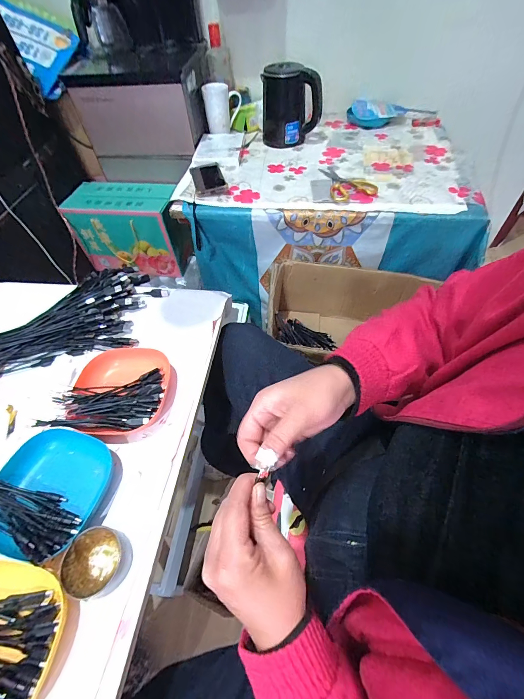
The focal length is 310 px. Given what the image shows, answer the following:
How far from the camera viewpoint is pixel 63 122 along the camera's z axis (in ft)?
2.94

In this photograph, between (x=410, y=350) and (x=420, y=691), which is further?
(x=410, y=350)

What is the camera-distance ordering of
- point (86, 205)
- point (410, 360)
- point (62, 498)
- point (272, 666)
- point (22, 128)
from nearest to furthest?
point (272, 666)
point (410, 360)
point (62, 498)
point (22, 128)
point (86, 205)

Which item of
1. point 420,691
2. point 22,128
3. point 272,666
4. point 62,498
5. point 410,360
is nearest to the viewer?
point 420,691

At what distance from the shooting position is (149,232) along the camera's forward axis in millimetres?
917

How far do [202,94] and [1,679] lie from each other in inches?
47.70

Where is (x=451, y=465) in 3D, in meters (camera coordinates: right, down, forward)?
(0.137, 0.083, 0.223)

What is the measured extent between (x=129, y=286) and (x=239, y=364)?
0.826 ft

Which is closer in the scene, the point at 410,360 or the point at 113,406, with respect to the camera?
the point at 410,360

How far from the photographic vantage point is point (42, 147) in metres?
0.84

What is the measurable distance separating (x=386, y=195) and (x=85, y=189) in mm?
892

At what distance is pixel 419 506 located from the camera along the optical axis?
0.761ft

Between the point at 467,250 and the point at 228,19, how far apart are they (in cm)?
85.6

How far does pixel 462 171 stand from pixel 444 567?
3.027 ft

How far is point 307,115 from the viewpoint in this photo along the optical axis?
36.04 inches

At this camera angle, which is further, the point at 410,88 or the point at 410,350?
the point at 410,88

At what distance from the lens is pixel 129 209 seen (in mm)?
888

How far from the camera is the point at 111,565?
13.54 inches

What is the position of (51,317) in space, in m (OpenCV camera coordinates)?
(-0.376, -0.057, 0.554)

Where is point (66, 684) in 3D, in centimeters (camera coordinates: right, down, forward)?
(-18.8, 32.2, 29.8)

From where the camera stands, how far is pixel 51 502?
1.246 ft

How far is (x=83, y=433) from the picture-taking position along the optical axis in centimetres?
40.9

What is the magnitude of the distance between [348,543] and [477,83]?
1.37m
